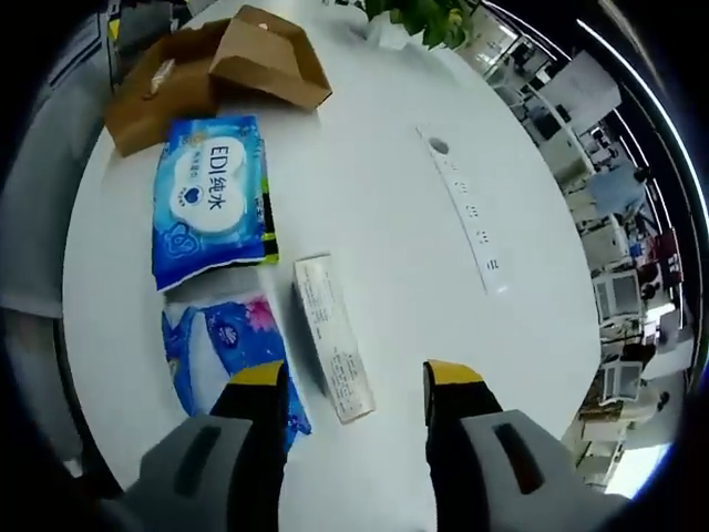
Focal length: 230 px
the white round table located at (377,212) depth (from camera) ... 26.1 cm
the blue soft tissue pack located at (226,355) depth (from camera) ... 12.6 cm
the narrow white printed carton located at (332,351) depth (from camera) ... 14.4 cm
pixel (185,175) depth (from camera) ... 16.2 cm
